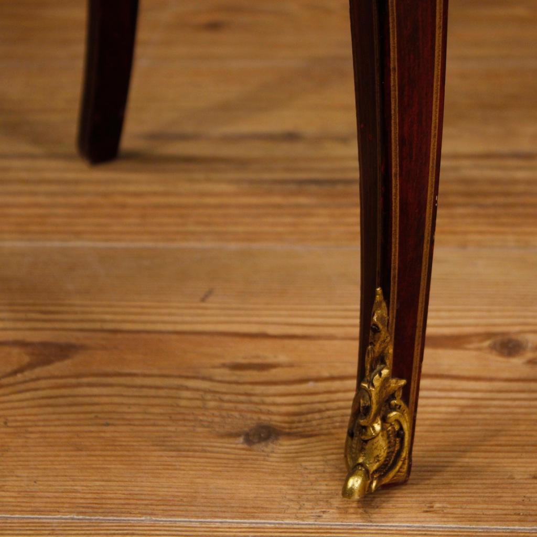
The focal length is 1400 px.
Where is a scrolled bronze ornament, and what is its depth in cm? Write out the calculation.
Location: (376, 416)
Edges: (372, 492), (381, 289)
Size in pixels = sqrt((381 - 372)**2 + (492 - 289)**2) = 203 px
True size ~ 10.0 cm
Depth = focal length * true size / size in pixels = 1400 * 10.0 / 203 = 69.0 cm
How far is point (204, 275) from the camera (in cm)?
89.2
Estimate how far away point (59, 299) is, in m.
0.87
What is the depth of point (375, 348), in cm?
67.4
